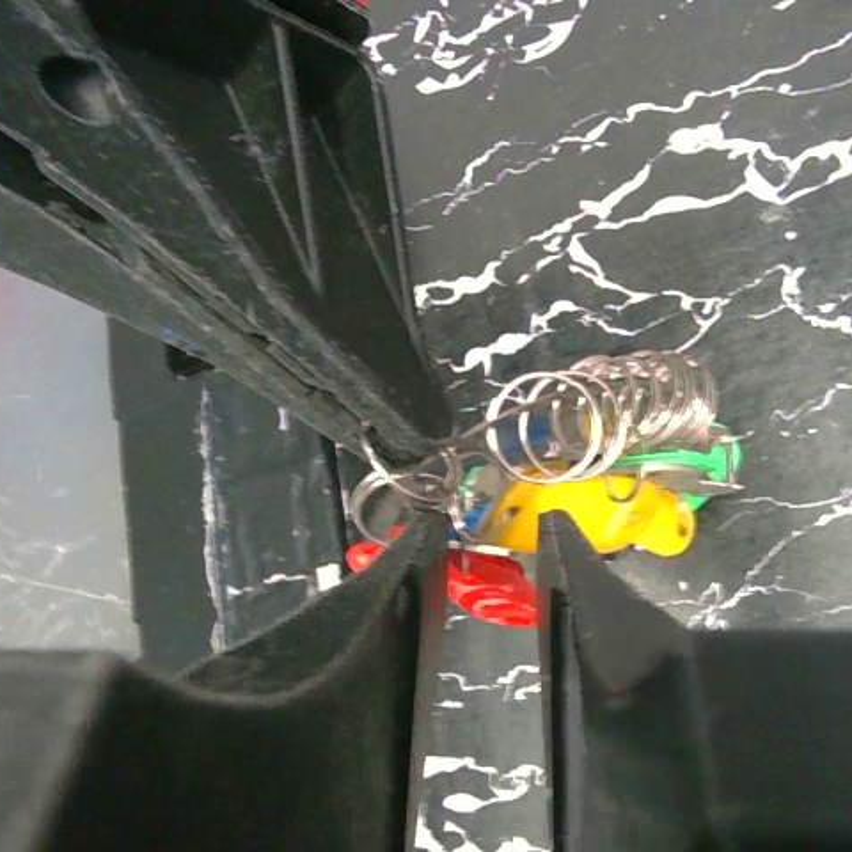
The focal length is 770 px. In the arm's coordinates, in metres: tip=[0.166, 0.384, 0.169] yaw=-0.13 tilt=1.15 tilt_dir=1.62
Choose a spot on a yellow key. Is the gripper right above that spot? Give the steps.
Yellow key: at (629, 515)
Where the gripper would land: (518, 533)
Offset right in the picture ~ 0.016 m
Offset up in the picture ~ 0.006 m
Picture right, in the arm's axes = (cos(yaw), sin(yaw)) = (cos(-0.13), sin(-0.13)) = (0.992, -0.130)
Picture up, in the arm's axes = (-sin(yaw), cos(yaw)) = (0.130, 0.992)
Move = offset right * picture right + offset up * picture up = 0.016 * (0.992, -0.130) + 0.006 * (0.130, 0.992) = (0.017, 0.004) m
Goal = tip + move = (0.166, 0.384) + (0.017, 0.004) = (0.183, 0.388) m
Distance to move = sqrt(0.017**2 + 0.004**2) = 0.017 m
Lined up (within 0.02 m)? 0.017 < 0.02, so yes
